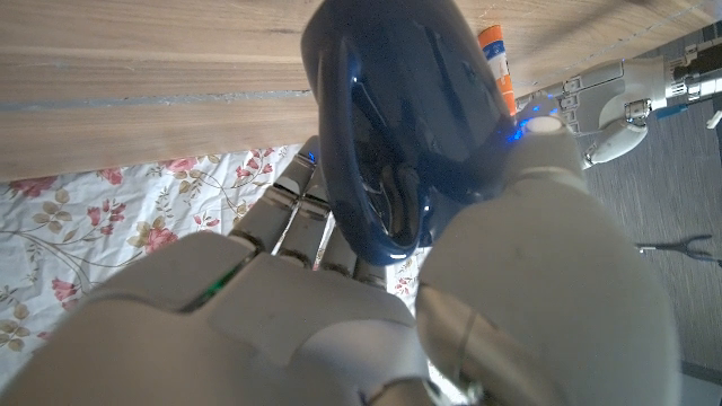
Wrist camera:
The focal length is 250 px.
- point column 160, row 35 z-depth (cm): 20.2
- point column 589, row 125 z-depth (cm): 38.4
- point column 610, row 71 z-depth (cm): 34.9
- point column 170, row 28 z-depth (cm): 19.8
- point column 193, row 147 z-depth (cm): 45.6
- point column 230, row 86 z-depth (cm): 29.5
